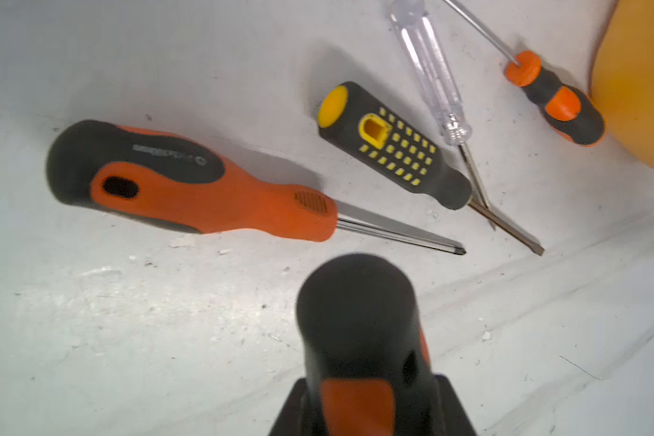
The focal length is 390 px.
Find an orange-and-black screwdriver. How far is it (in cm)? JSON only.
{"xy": [140, 173], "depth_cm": 12.0}
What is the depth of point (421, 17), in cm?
17.8
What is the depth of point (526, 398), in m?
0.31
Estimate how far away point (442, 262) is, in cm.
23.2
